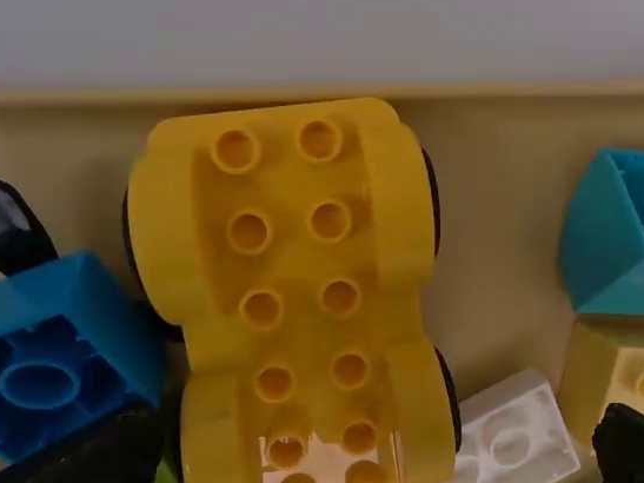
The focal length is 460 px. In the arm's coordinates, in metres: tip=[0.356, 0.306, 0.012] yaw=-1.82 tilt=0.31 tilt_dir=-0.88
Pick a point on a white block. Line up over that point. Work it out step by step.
White block: pixel (538, 447)
Going straight down, the gripper lands at: (374, 422)
Gap right in the image ≈ 0.052 m
Gap up in the image ≈ -0.026 m
Image right, in the arm's axes = (cos(yaw), sin(yaw)) = (cos(-1.82), sin(-1.82)) = (-0.247, -0.969)
Image up, in the arm's axes = (-sin(yaw), cos(yaw)) = (0.969, -0.247)
Move = gap right · image right + gap up · image up = 0.052 · (-0.247, -0.969) + (-0.026) · (0.969, -0.247) = (-0.038, -0.044) m
New position = tip + move = (0.356, 0.306) + (-0.038, -0.044) = (0.318, 0.262) m
Length of the move = √((-0.038)² + (-0.044)²) = 0.058 m
Already lined up (within 0.02 m)? 0.058 ≥ 0.02, so no
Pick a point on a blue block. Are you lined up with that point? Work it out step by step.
Blue block: pixel (100, 328)
Going straight down, the gripper lands at: (374, 422)
Gap right in the image ≈ -0.051 m
Gap up in the image ≈ 0.023 m
Image right, in the arm's axes = (cos(yaw), sin(yaw)) = (cos(-1.82), sin(-1.82)) = (-0.247, -0.969)
Image up, in the arm's axes = (-sin(yaw), cos(yaw)) = (0.969, -0.247)
Move = gap right · image right + gap up · image up = -0.051 · (-0.247, -0.969) + 0.023 · (0.969, -0.247) = (0.035, 0.044) m
New position = tip + move = (0.356, 0.306) + (0.035, 0.044) = (0.391, 0.350) m
Length of the move = √(0.035² + 0.044²) = 0.056 m
Lined up (within 0.02 m)? 0.056 ≥ 0.02, so no
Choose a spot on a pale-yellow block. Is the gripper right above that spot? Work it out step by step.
Pale-yellow block: pixel (611, 358)
Going straight down, the gripper lands at: (374, 422)
Gap right in the image ≈ 0.067 m
Gap up in the image ≈ 0.003 m
Image right, in the arm's axes = (cos(yaw), sin(yaw)) = (cos(-1.82), sin(-1.82)) = (-0.247, -0.969)
Image up, in the arm's axes = (-sin(yaw), cos(yaw)) = (0.969, -0.247)
Move = gap right · image right + gap up · image up = 0.067 · (-0.247, -0.969) + 0.003 · (0.969, -0.247) = (-0.014, -0.066) m
New position = tip + move = (0.356, 0.306) + (-0.014, -0.066) = (0.342, 0.240) m
Length of the move = √((-0.014)² + (-0.066)²) = 0.067 m
Lined up (within 0.02 m)? 0.067 ≥ 0.02, so no
